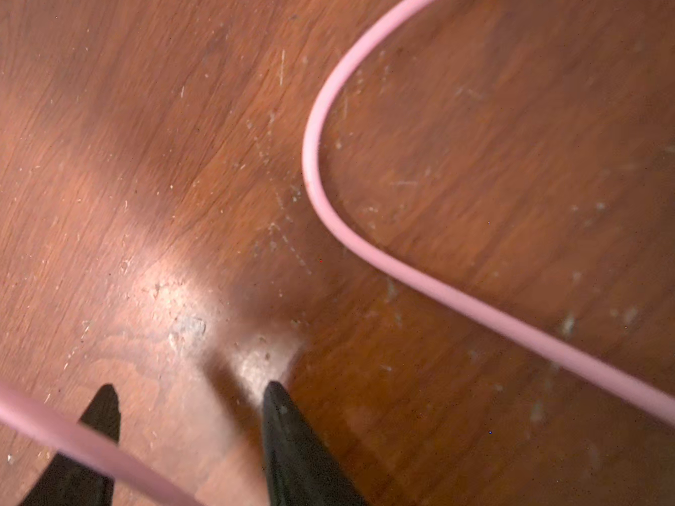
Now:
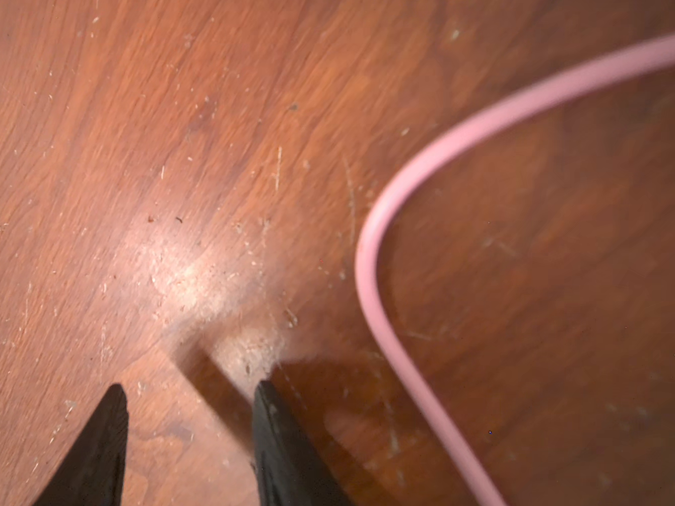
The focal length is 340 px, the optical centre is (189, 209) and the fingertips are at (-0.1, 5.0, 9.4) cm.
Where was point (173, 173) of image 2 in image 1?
[191, 90]
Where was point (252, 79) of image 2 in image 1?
[260, 2]
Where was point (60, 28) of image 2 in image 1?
out of view
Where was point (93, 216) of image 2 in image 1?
[119, 142]
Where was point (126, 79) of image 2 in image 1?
[153, 22]
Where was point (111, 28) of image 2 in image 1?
out of view
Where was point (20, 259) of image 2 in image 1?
[48, 194]
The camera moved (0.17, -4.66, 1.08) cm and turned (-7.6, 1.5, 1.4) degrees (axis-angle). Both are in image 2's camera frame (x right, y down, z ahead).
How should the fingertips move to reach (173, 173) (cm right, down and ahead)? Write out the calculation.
In image 1: (191, 90)
Lens distortion: small
With the camera's turn undone = (191, 90) rotated by (7.6, -1.5, -1.4) degrees = (178, 37)
Shift in y = 37 - 173 = -136 px
Pixels from centre = 37 - 209 = -172 px
Depth = (focal length * move down - pixels from centre * move ahead) / shift = (340 * (-4.66) - (-172) * 1.08) / (-136) = (-1584.4 - (-185.76)) / (-136) = -1398.64 / (-136) = 10.3 cm
Right of the camera = (x - centre x) * depth / focal length = (173 - 189) * 10.3 / 340 = -0.5 cm
Down from the camera = (y - centre y) * depth / focal length = (173 - 209) * 10.3 / 340 = -1.1 cm
Offset = (right, down, depth) - fingertips = (-0.5, -1.1, 10.3) - (-0.1, 5.0, 9.4) = (-0.4, -6.1, 0.9) cm
Is that point where the fingertips would close? no
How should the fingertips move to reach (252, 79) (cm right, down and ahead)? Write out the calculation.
In image 1: (260, 2)
Lens distortion: small
With the camera's turn undone = (260, 2) rotated by (7.6, -1.5, -1.4) degrees = (251, -66)
Shift in y = -66 - 79 = -145 px
Pixels from centre = -66 - 209 = -275 px
Depth = (focal length * move down - pixels from centre * move ahead) / shift = (340 * (-4.66) - (-275) * 1.08) / (-145) = (-1584.4 - (-297)) / (-145) = -1287.4 / (-145) = 8.9 cm
Right of the camera ≈ 1.6 cm
Down from the camera ≈ -3.2 cm
Offset = (right, down, depth) - fingertips = (1.6, -3.2, 8.9) - (-0.1, 5.0, 9.4) = (1.7, -8.2, -0.5) cm
Is that point where the fingertips would close? no
